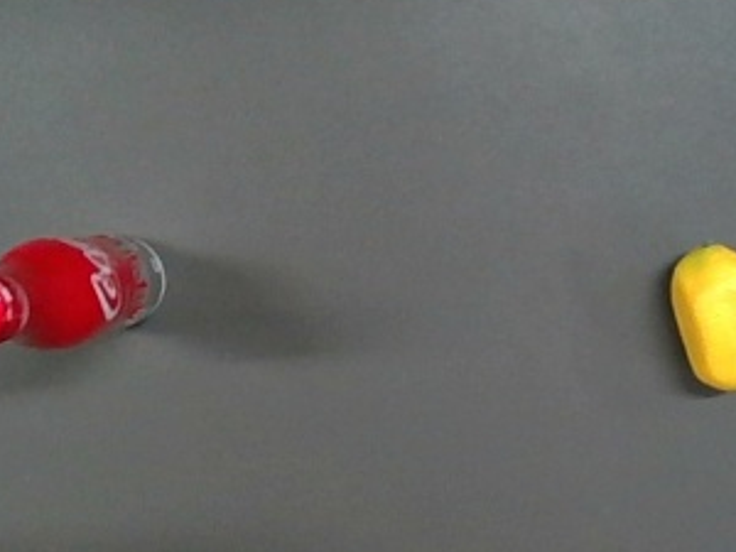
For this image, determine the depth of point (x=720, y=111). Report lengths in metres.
0.534
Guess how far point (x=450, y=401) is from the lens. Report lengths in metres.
0.544
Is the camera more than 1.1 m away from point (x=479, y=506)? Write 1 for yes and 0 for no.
0
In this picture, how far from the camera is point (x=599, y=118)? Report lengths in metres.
0.536
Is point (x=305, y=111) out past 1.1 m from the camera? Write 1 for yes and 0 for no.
0
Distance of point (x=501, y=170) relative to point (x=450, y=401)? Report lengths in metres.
0.134
